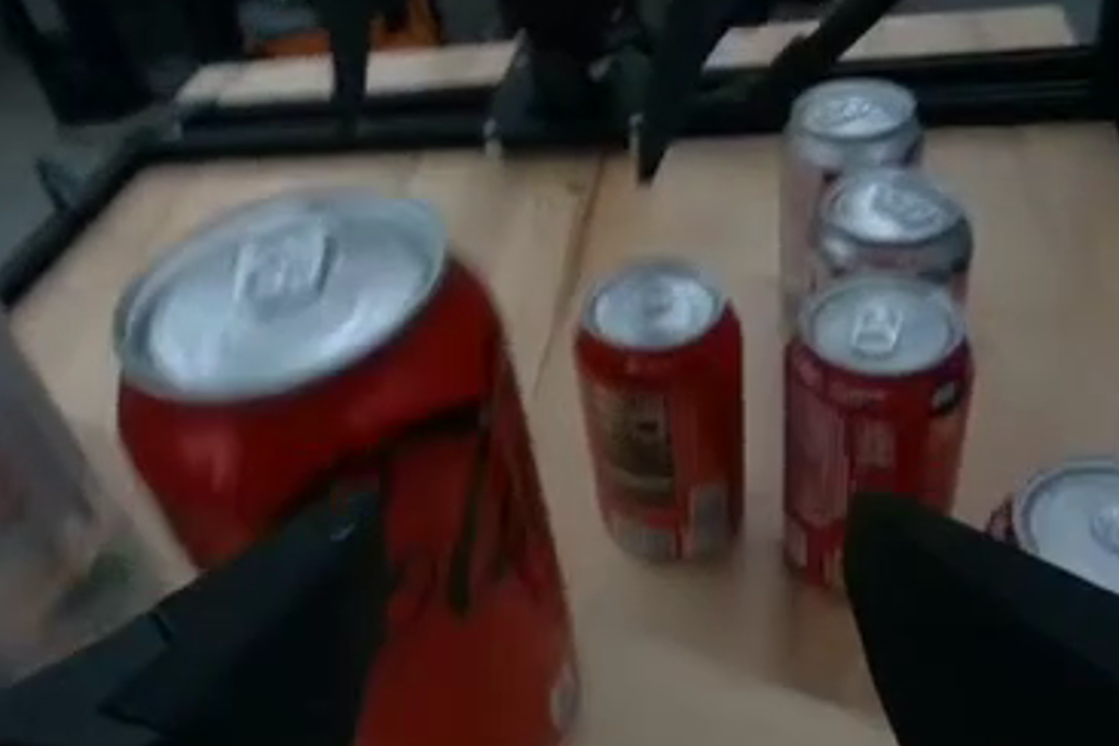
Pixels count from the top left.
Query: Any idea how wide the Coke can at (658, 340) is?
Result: Best guess: 6.0 cm.
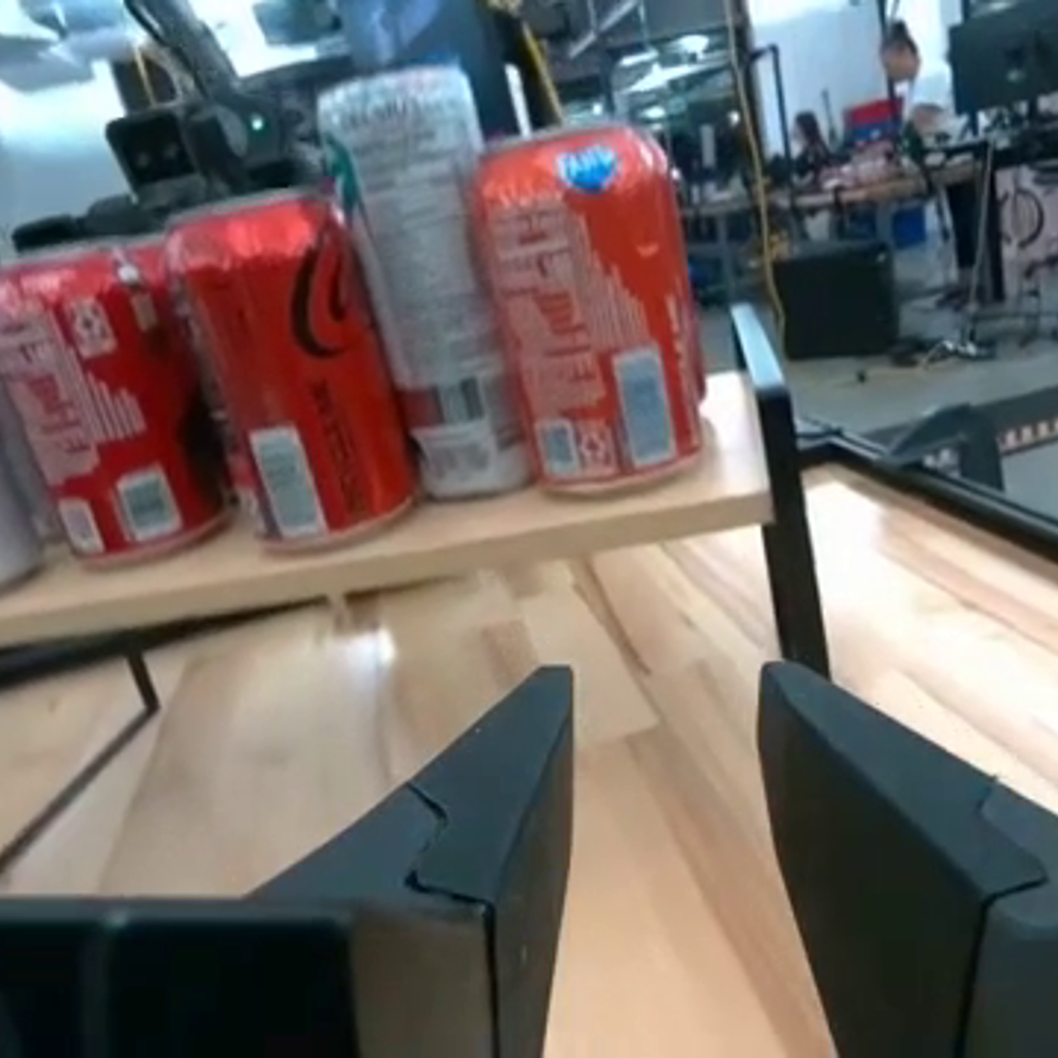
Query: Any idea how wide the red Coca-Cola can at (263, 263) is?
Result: Best guess: 5.8 cm.
